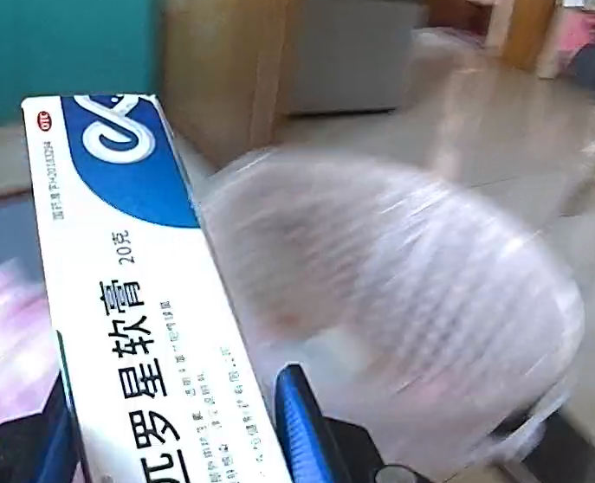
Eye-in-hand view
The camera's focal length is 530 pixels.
> Quick one: depth of the spot at pixel 195,342? No need to be exact. Don't use digits.
eleven centimetres
> What's the camera depth reading for the white-and-blue cardboard ointment box located at 144,329? No need to be exact. Don't use digits.
eleven centimetres
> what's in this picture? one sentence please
a gripper is holding a white and blue medicine box with chinese writing on it, with a blurry whitish basket-like bin lined with plastic behind it on a shiny floor.
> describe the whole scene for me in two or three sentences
the view looks down into a room with a shiny, light-coloured floor, where a black and blue gripper holds a white and blue box printed with chinese characters. behind it is a pale, round bin-like container with a plastic liner, blurred as if the camera was moving. further back there's a brown wooden-looking surface, a grey boxy object and a teal area in the top left.
> Distance, the spot at pixel 195,342 to the white-and-blue cardboard ointment box located at 144,329? No need to be exact. Don't use digits.
one centimetre
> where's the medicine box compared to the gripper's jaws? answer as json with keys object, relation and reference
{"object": "medicine box", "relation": "between", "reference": "gripper jaws"}
> In this picture, how far from the camera is the spot at pixel 435,194? No need to be exact. Don't use digits.
forty-six centimetres
